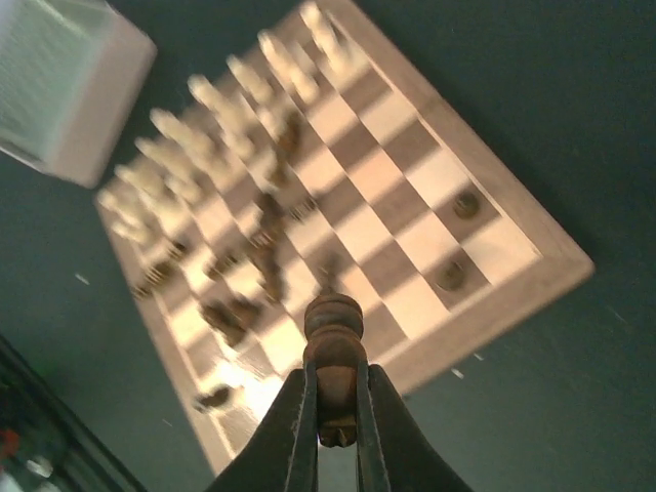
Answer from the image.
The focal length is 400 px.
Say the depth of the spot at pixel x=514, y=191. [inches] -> 9.7
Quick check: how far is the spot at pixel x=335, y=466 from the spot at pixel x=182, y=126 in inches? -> 10.8
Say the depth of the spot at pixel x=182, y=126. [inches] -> 12.0
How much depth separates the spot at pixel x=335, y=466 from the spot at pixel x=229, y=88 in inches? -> 2.3
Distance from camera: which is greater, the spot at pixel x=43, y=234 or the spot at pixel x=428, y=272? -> spot at pixel x=43, y=234
